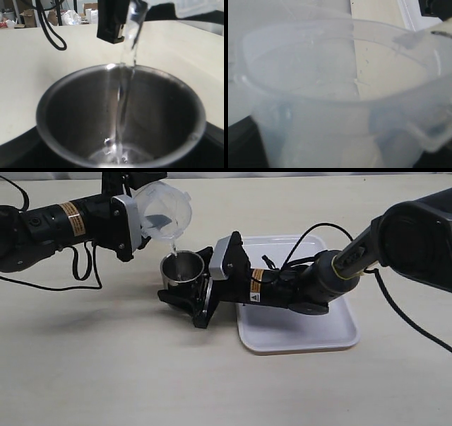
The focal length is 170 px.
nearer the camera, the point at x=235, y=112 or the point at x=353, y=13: The point at x=235, y=112
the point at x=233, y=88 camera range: 38.9 cm
